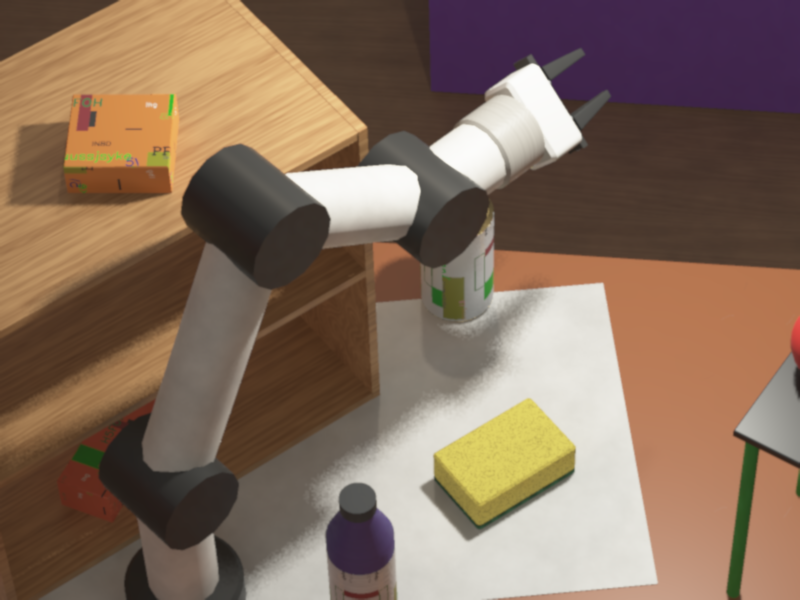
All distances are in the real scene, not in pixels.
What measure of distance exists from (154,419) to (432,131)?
5.388 feet

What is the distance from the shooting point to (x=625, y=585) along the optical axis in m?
2.26

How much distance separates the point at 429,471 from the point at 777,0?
4.517ft

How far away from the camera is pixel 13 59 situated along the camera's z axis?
7.140 feet

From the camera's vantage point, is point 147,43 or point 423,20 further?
point 423,20

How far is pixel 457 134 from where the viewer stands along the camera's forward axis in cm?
213.8

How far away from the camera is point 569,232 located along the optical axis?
11.654 ft

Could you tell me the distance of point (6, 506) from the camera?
7.587 feet

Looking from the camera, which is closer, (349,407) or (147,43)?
(147,43)

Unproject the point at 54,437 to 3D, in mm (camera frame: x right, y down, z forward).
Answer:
(-275, 110, 2147)

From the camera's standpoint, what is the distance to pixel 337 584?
2.17 m

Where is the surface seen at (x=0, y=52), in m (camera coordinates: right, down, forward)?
(-0.562, -0.348, 3.787)

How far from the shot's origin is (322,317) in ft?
7.84

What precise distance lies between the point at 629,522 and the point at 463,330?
0.25 m

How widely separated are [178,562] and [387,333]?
36.6 centimetres

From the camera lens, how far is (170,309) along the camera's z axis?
2.23 meters

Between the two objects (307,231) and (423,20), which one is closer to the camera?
(307,231)
